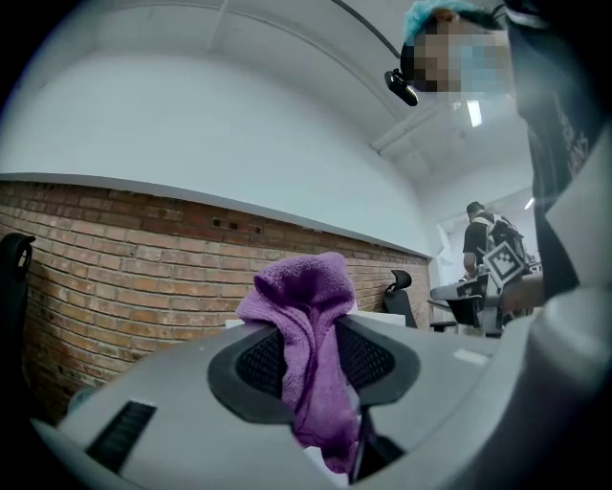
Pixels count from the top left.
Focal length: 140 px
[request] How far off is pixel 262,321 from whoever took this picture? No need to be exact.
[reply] Pixel 262,321 sits about 3in away.
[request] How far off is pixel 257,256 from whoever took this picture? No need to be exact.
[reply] Pixel 257,256 sits about 26in away.
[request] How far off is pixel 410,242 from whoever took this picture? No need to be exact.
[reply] Pixel 410,242 sits about 59in away.
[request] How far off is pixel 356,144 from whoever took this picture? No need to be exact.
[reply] Pixel 356,144 sits about 51in away.
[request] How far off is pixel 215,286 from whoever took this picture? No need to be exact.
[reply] Pixel 215,286 sits about 20in away.
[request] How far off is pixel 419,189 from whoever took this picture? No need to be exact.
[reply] Pixel 419,189 sits about 96in away.
